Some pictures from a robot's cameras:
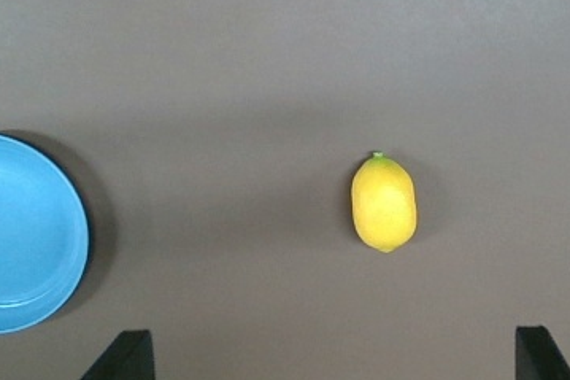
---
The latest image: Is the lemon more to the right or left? right
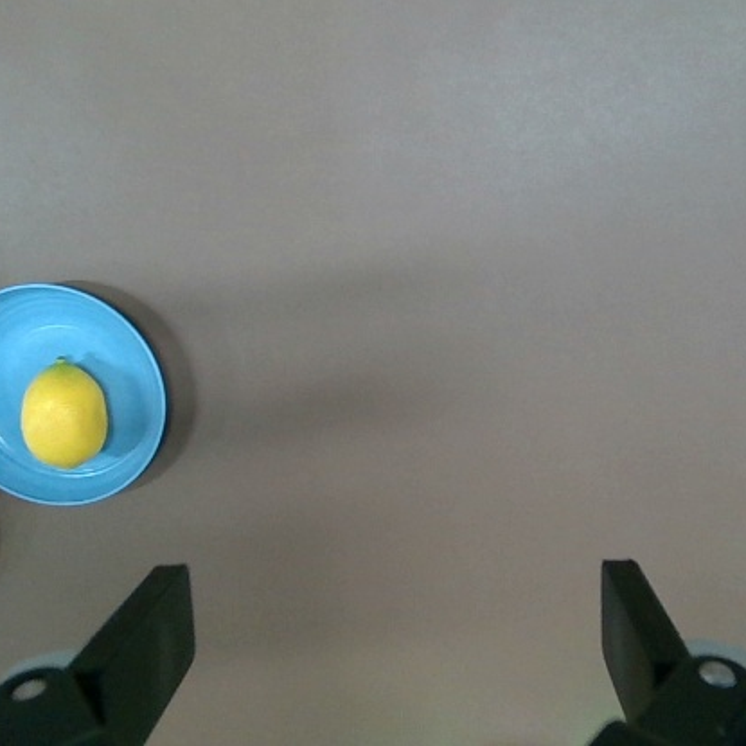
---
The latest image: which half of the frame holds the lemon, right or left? left
